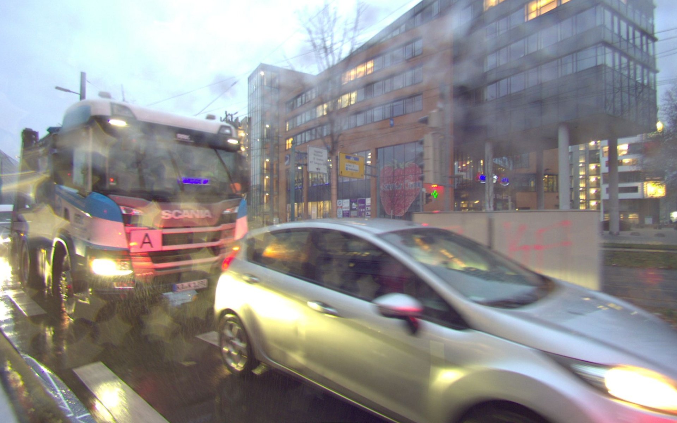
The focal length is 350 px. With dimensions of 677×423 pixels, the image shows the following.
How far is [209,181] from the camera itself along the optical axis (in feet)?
19.0

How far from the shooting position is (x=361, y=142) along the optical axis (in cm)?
4616

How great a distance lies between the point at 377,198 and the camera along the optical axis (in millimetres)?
35992

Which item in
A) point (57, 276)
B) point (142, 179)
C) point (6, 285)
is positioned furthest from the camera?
point (6, 285)

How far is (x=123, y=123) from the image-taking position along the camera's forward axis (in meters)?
4.57

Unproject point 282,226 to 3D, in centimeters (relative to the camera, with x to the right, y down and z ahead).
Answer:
(-45, 13, 310)

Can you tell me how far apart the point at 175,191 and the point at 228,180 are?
2.77ft

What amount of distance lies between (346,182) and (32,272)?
2636 centimetres

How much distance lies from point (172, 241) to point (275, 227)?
2472 mm

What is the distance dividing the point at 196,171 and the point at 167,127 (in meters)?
1.46

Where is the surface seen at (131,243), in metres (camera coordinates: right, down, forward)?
(-2.62, 0.41, 4.57)

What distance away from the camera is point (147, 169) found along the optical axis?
652cm

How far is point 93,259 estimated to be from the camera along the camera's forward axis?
176 inches

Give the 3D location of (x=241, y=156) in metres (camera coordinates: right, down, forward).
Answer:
(-1.67, -0.95, 6.40)

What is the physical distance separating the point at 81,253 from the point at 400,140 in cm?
3980

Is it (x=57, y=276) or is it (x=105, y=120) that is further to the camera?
(x=57, y=276)

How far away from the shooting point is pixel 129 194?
4.62 meters

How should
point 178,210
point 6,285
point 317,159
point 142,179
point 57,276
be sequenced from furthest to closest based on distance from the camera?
point 317,159
point 6,285
point 142,179
point 57,276
point 178,210

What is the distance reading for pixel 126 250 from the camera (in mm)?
4587

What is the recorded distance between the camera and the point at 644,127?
3268 centimetres

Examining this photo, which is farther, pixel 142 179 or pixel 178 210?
pixel 142 179

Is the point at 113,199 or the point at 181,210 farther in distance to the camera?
the point at 181,210

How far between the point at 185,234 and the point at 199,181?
1.57 meters
